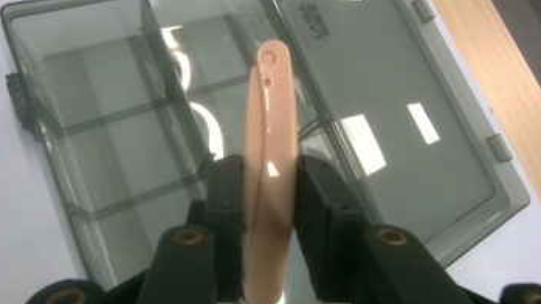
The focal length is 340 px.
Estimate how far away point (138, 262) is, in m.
0.173
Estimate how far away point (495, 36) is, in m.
0.302
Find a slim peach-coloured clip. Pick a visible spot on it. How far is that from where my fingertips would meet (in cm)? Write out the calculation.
Where the fingertips would meet: at (264, 179), depth ~ 11.2 cm
Slim peach-coloured clip: at (272, 120), depth ~ 8.5 cm
Forward = object depth - fingertip depth = 8.5 - 11.2 = -2.7 cm
Right of the fingertips ~ 0.0 cm
Down from the fingertips ~ -1.7 cm
Distance = sqrt(forward**2 + right**2 + down**2) = sqrt((-2.7)**2 + 0.0**2 + (-1.7)**2) = 3.2 cm
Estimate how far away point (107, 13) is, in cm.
17.7
